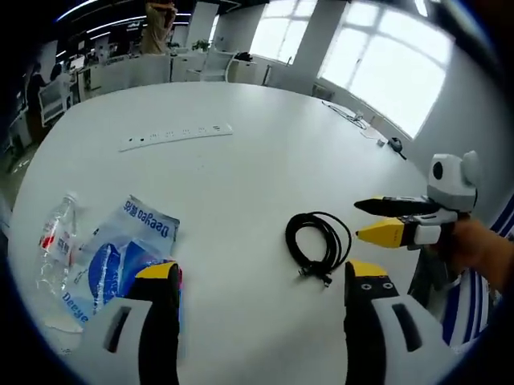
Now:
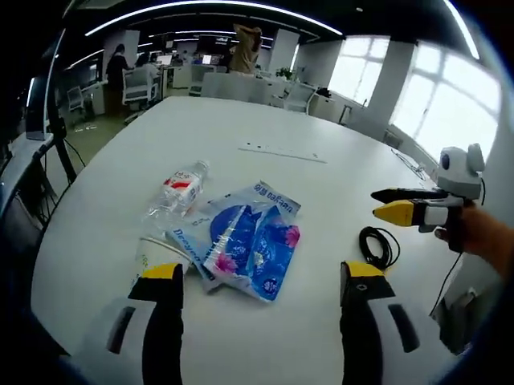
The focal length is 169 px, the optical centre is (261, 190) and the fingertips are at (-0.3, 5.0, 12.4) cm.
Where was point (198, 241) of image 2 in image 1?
[84, 300]
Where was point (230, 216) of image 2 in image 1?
[100, 262]
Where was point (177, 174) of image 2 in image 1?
[46, 226]
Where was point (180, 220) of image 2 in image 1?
[65, 279]
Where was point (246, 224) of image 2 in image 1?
[114, 269]
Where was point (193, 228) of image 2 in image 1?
[77, 286]
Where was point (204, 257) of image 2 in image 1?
[92, 318]
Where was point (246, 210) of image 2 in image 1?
[112, 250]
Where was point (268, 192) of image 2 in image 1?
[139, 209]
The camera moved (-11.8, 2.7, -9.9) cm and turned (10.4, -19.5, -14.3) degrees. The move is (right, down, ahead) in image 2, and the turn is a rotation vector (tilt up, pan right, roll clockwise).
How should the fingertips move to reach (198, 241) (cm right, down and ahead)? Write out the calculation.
Same point in image 1: (84, 300)
Lens distortion: too large to triangulate
Depth: about 22.9 cm
Right of the camera: about -9.3 cm
Down from the camera: about 7.4 cm
Offset = (right, down, depth) - fingertips = (-9.3, 7.4, 22.9) - (-0.3, 5.0, 12.4) = (-9.0, 2.4, 10.5) cm
Would closing now pinch that exact spot? no
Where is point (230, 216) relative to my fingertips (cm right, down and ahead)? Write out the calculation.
Same point in image 1: (100, 262)
Lens distortion: too large to triangulate
Depth: about 27.0 cm
Right of the camera: about -5.2 cm
Down from the camera: about 4.1 cm
Offset = (right, down, depth) - fingertips = (-5.2, 4.1, 27.0) - (-0.3, 5.0, 12.4) = (-4.9, -0.9, 14.6) cm
Would closing now pinch that exact spot? no
